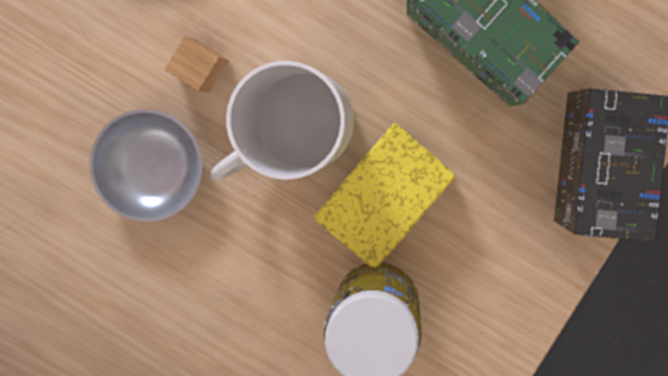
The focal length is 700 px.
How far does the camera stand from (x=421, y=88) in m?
0.612

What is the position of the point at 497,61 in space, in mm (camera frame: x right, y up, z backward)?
(126, 98, -527)

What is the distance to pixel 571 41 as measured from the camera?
20.47 inches

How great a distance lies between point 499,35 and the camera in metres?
0.525

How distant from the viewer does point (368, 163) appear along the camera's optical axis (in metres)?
0.584

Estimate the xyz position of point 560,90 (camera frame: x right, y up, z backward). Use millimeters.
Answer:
(201, 86, -600)

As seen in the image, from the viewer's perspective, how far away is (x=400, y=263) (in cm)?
62.8

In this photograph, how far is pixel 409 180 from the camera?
58.2cm

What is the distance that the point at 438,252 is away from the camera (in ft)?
2.048

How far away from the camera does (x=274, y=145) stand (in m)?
0.626

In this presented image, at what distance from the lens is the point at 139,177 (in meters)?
0.641

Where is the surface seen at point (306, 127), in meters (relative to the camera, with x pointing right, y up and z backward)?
(-0.024, 0.054, -0.622)

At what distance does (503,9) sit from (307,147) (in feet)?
0.688
